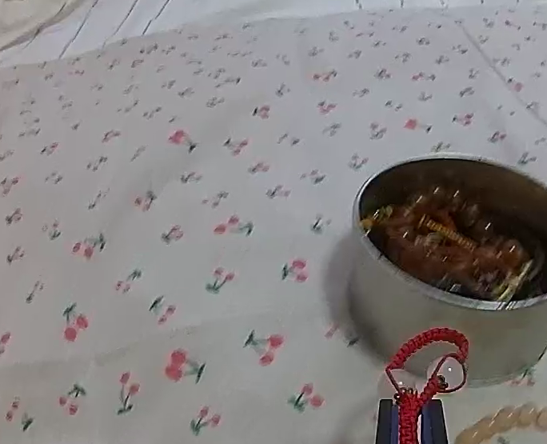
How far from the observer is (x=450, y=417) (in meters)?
0.167

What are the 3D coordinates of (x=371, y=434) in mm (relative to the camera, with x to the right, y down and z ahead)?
(34, 77, 165)

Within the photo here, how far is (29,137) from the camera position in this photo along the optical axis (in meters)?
0.340

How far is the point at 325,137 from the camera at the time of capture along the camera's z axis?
0.317 metres

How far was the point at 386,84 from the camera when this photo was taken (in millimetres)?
368

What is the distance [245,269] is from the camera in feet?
0.757

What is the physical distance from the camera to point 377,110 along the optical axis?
34.0 centimetres

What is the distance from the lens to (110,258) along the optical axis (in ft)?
0.801

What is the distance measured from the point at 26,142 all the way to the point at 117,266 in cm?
16.5

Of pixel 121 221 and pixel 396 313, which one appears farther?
pixel 121 221

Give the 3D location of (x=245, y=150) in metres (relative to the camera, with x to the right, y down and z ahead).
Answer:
(-0.019, -0.045, 0.310)

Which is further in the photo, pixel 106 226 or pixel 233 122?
pixel 233 122

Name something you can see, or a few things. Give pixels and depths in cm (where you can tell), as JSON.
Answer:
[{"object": "tin", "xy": [453, 323], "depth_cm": 16.0}, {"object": "red cord", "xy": [427, 359]}]

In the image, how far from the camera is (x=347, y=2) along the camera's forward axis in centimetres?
55.1

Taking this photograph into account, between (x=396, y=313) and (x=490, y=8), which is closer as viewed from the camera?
(x=396, y=313)

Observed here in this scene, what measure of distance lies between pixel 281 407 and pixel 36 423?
0.372ft

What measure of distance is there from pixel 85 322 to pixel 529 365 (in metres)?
0.201

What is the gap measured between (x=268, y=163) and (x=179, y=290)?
0.342 feet
